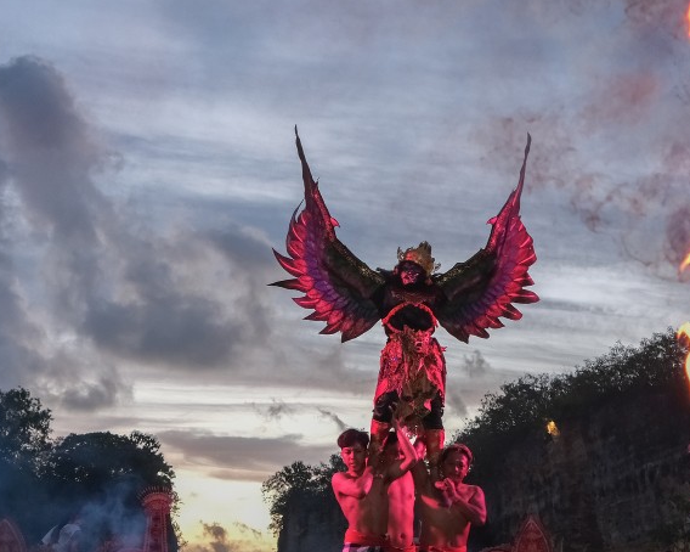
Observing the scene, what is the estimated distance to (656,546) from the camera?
24.9 metres

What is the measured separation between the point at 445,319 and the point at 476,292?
55 centimetres

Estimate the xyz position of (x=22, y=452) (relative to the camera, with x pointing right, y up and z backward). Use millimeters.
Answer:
(-14472, -7938, -48010)

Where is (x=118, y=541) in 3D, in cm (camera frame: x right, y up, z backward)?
(-550, -645, -2595)

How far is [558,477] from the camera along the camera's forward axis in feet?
105

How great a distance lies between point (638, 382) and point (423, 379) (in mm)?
17605

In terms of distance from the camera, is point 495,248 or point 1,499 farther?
point 1,499

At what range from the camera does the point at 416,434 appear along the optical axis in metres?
12.9

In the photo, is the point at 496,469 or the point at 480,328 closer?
the point at 480,328

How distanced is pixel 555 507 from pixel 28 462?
26.8 m

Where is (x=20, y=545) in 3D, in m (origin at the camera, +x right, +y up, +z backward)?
(-5.51, -4.56, -18.10)

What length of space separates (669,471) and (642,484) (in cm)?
135

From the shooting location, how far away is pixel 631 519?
87.3 feet

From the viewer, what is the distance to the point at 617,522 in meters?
27.4

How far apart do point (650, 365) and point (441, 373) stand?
61.9 feet

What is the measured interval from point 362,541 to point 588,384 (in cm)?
2815

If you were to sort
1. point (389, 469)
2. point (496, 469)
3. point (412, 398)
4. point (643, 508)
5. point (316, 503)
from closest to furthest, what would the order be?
point (389, 469), point (412, 398), point (643, 508), point (496, 469), point (316, 503)

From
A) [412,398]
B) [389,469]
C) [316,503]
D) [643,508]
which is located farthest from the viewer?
[316,503]

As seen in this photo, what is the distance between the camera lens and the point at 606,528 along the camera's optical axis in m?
28.0

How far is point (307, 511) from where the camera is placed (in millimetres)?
66135

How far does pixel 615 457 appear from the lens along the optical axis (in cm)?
2816

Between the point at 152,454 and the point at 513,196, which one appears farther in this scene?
the point at 152,454

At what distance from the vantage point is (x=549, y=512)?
32.0m
